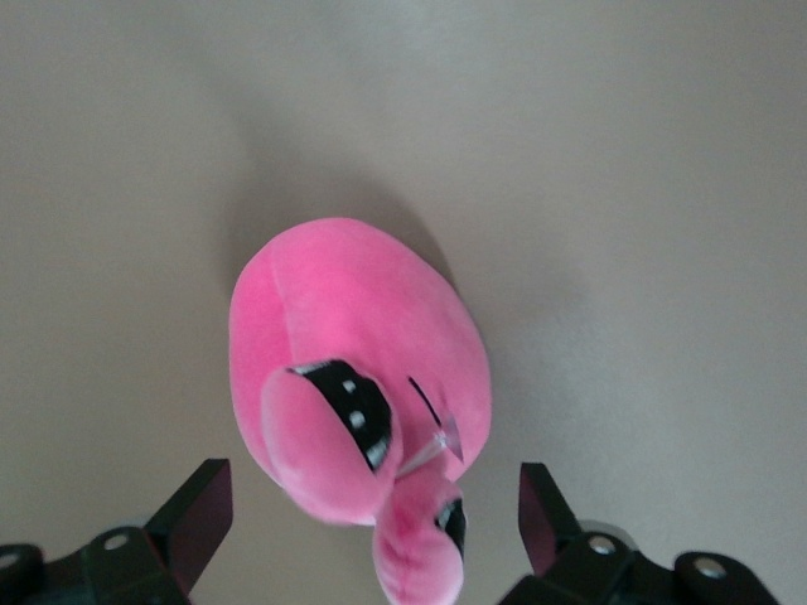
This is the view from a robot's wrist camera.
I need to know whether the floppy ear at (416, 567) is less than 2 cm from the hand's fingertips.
no

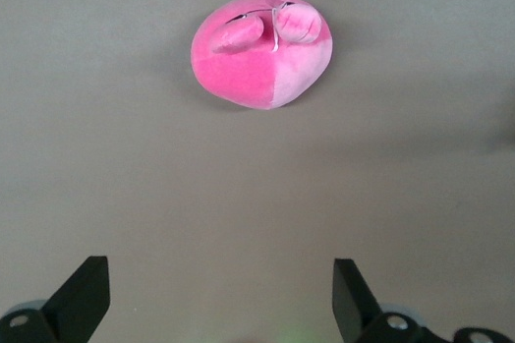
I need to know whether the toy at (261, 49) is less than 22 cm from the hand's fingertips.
no

